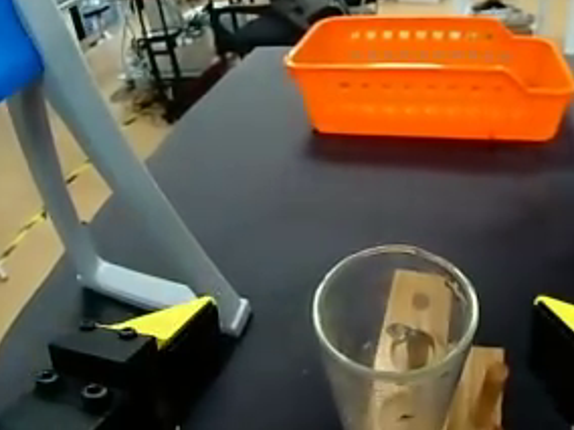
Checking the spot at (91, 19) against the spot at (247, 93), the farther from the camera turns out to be the spot at (91, 19).
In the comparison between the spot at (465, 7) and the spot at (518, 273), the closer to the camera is the spot at (518, 273).
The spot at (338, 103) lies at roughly 42.5 centimetres from the camera.
